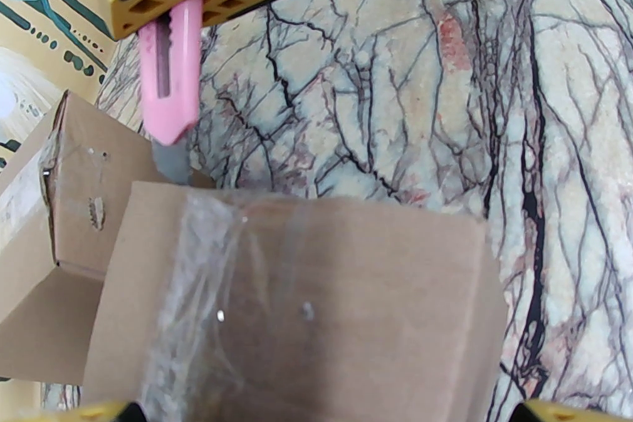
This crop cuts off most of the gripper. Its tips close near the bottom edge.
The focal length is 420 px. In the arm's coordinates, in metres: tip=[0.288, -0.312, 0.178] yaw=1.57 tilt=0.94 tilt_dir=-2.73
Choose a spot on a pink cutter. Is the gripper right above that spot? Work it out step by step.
Pink cutter: at (168, 39)
Where the gripper would land: (442, 384)
Error right in the picture ≈ -0.042 m
Error up in the picture ≈ 0.116 m
Picture right, in the arm's axes = (cos(yaw), sin(yaw)) = (cos(1.57), sin(1.57)) = (0.001, 1.000)
Picture up, in the arm's axes = (-sin(yaw), cos(yaw)) = (-1.000, 0.001)
Move = error right × picture right + error up × picture up = -0.042 × (0.001, 1.000) + 0.116 × (-1.000, 0.001) = (-0.116, -0.042) m
New position = tip + move = (0.288, -0.312) + (-0.116, -0.042) = (0.172, -0.354) m
Distance to move = √((-0.116)² + (-0.042)²) = 0.123 m
Lined up (within 0.02 m)? 0.123 ≥ 0.02, so no
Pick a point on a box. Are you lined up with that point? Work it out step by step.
Box: at (40, 236)
Where the gripper would land: (442, 384)
Error right in the picture ≈ -0.153 m
Error up in the picture ≈ 0.068 m
Picture right, in the arm's axes = (cos(yaw), sin(yaw)) = (cos(1.57), sin(1.57)) = (0.001, 1.000)
Picture up, in the arm's axes = (-sin(yaw), cos(yaw)) = (-1.000, 0.001)
Move = error right × picture right + error up × picture up = -0.153 × (0.001, 1.000) + 0.068 × (-1.000, 0.001) = (-0.068, -0.153) m
New position = tip + move = (0.288, -0.312) + (-0.068, -0.153) = (0.220, -0.465) m
Distance to move = √((-0.068)² + (-0.153)²) = 0.167 m
Lined up (within 0.02 m)? 0.167 ≥ 0.02, so no
